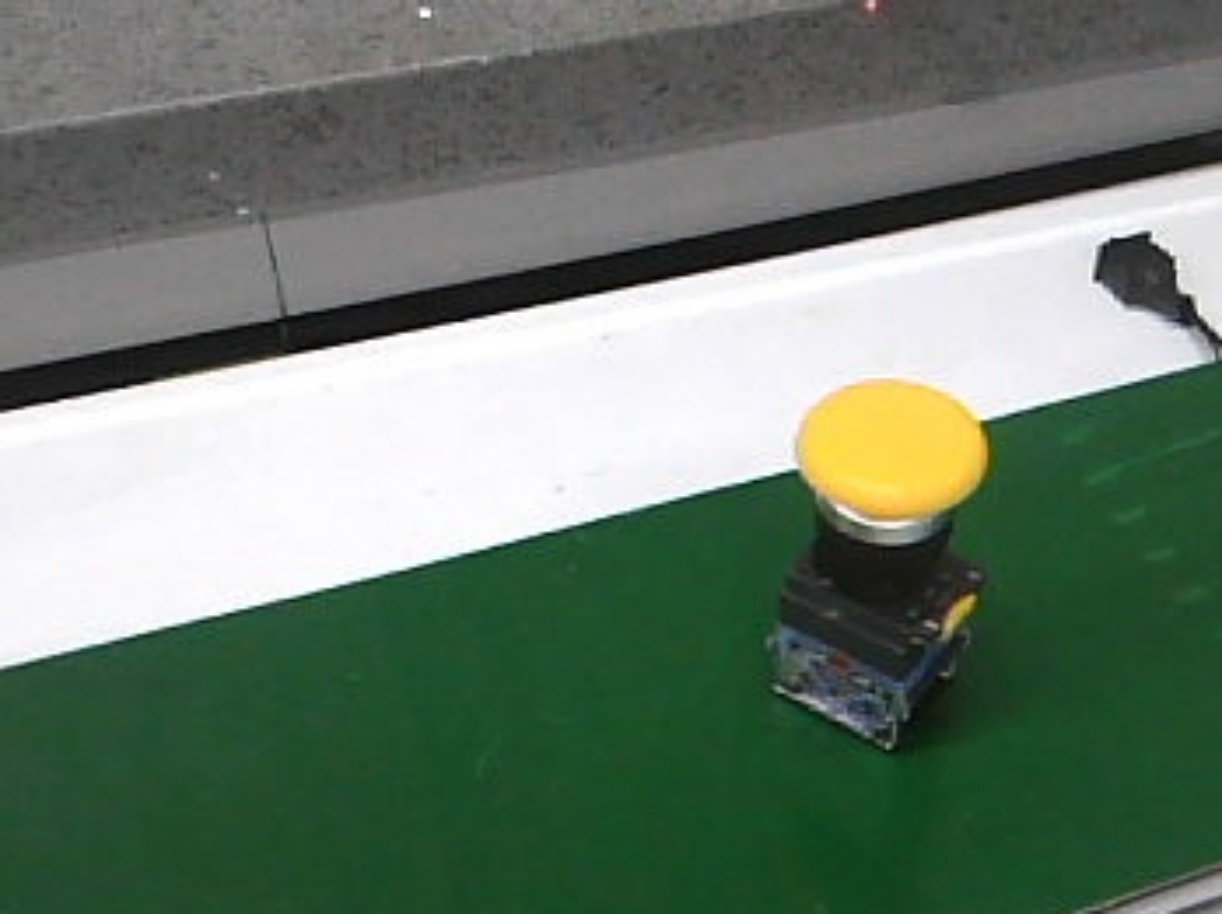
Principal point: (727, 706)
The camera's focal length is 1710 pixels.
Question: What is the camera-relative position of the yellow button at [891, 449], in mm, with the axes x right, y down, z forward?
Answer: [31, -48, 323]

Question: Please state where the small black connector is relative to the camera as three numbers (x, y, z) in mm, using axes x right, y down, z forward.
Answer: [141, -153, 600]

